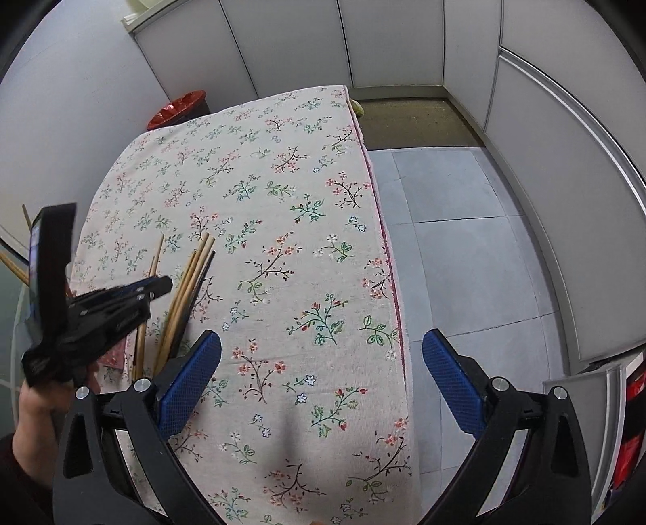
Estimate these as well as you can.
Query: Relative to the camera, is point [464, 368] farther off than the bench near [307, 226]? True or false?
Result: False
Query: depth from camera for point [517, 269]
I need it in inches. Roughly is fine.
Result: Close to 19 in.
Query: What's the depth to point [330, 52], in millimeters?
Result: Roughly 698 mm.
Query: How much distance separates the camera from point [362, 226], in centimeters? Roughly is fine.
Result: Close to 25 cm.
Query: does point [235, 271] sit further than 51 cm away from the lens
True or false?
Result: False
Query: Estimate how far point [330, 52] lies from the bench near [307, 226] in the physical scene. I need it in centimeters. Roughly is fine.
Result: I get 88 cm.
